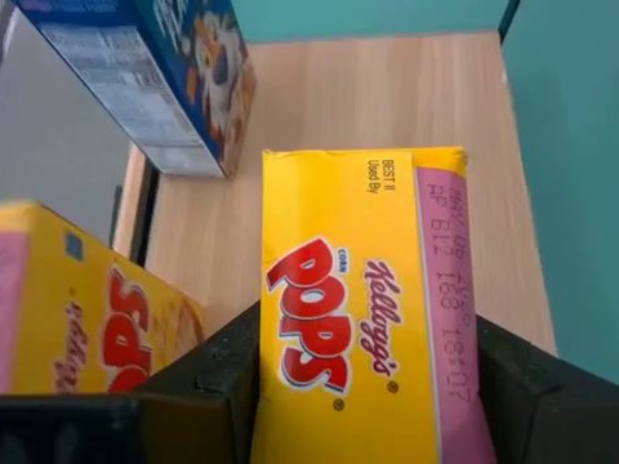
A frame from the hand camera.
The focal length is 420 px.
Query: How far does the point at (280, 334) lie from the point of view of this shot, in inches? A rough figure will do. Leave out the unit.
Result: 3
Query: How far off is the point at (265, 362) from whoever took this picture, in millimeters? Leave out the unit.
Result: 72
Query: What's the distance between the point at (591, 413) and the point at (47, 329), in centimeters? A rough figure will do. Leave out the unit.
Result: 10
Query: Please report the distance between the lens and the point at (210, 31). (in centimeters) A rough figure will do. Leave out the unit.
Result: 18
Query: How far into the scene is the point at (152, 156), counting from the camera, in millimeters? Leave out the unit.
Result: 209
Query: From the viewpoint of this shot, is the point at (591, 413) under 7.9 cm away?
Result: Yes
